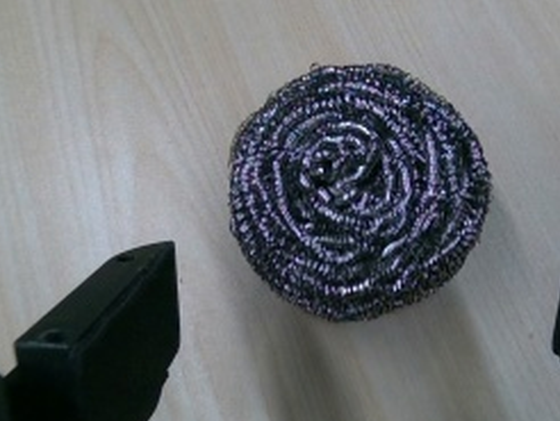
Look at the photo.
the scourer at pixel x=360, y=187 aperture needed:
5.5 centimetres.
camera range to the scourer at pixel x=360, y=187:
10.2 centimetres.
